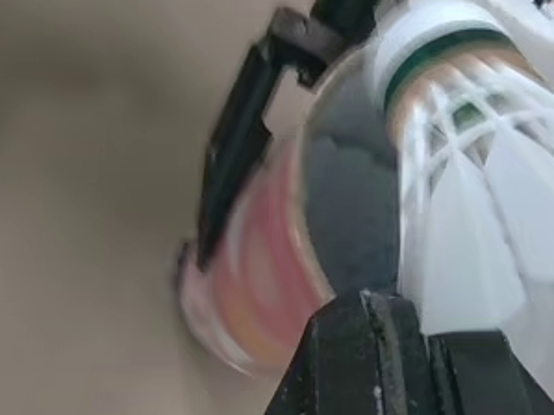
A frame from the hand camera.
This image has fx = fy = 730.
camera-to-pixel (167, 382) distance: 24.2 centimeters
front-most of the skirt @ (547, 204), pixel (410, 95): the skirt @ (547, 204)
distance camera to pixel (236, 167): 23.1 centimeters
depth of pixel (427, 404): 6.6 centimeters
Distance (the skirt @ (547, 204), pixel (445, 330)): 2.0 centimeters
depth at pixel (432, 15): 11.8 centimeters
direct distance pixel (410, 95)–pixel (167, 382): 16.1 centimeters
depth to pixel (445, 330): 7.5 centimeters
